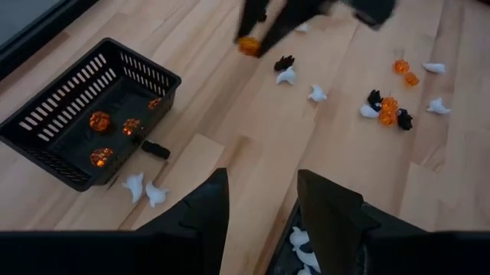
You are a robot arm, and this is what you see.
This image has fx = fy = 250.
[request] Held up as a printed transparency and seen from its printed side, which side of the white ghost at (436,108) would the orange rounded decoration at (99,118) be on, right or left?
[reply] Left.
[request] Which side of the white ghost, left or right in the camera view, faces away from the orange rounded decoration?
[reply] Right.
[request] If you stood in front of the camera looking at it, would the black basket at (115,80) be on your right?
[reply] Yes.
